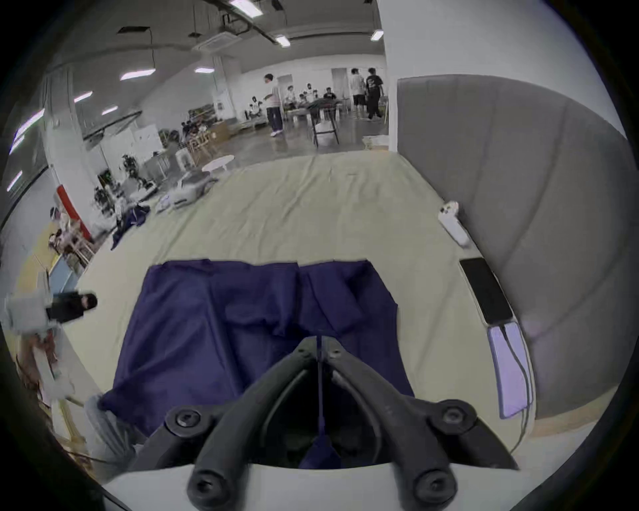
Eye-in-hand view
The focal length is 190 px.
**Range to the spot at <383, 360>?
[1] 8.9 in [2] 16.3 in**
1

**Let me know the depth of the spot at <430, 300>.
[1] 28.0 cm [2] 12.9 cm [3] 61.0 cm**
1

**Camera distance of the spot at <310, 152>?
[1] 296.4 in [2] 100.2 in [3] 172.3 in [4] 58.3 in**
2

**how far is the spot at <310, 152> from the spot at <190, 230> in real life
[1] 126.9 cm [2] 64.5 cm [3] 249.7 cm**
3

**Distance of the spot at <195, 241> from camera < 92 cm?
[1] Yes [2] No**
1

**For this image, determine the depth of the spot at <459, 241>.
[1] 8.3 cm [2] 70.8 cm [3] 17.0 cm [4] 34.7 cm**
4

